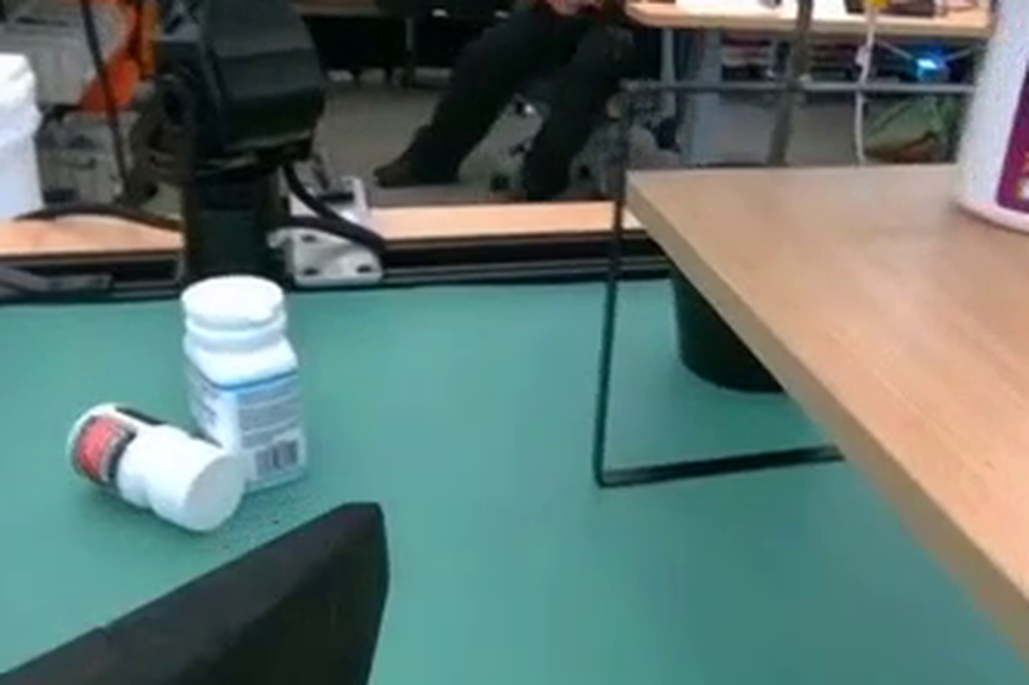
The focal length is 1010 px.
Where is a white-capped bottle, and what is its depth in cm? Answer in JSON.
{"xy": [243, 376], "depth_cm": 40.3}
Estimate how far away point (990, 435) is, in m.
0.230
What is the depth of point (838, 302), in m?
0.292
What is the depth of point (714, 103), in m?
2.685
